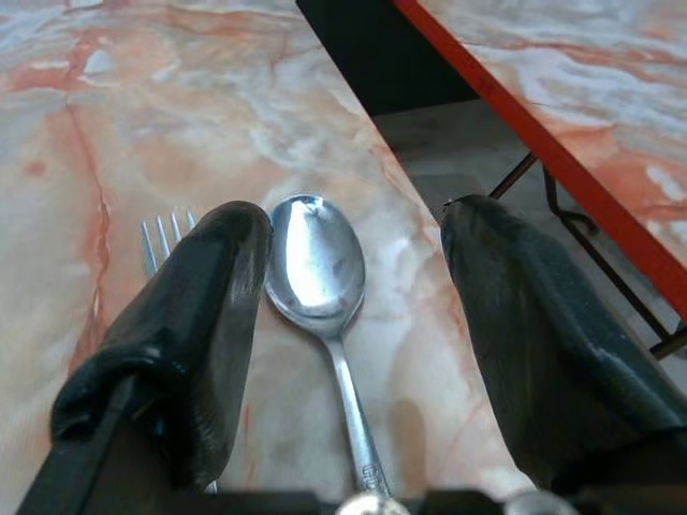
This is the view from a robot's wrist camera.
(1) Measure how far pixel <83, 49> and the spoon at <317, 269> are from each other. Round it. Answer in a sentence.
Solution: Going straight from pixel <83, 49> to the spoon at <317, 269> covers 29 centimeters.
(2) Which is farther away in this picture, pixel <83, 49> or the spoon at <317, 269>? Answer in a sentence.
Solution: For pixel <83, 49> versus the spoon at <317, 269>, the deeper object is pixel <83, 49>.
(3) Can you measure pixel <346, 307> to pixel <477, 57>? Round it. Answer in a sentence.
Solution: The 3D distance between pixel <346, 307> and pixel <477, 57> comes to 22 centimeters.
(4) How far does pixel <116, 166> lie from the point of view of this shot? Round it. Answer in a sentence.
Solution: The depth at pixel <116, 166> is 23 centimeters.
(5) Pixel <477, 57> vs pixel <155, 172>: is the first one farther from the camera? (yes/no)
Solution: yes
